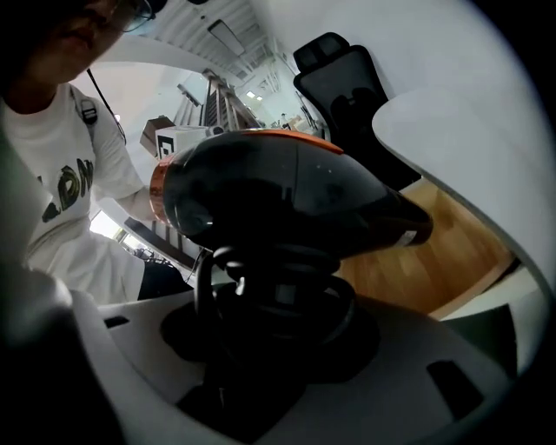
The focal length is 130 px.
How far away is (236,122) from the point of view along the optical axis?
1688mm

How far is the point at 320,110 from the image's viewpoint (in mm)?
756
